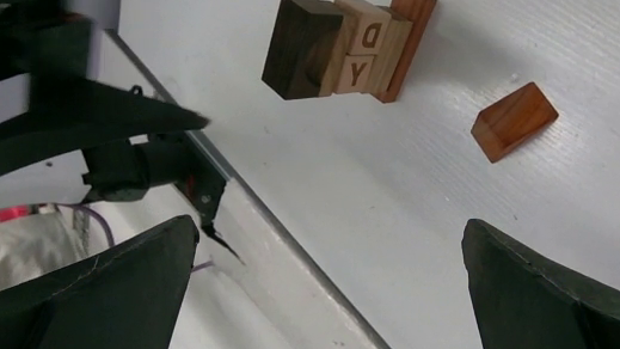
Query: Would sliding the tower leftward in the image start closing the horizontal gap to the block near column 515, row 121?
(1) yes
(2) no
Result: 2
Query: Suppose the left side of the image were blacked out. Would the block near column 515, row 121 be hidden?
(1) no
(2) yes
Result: 1
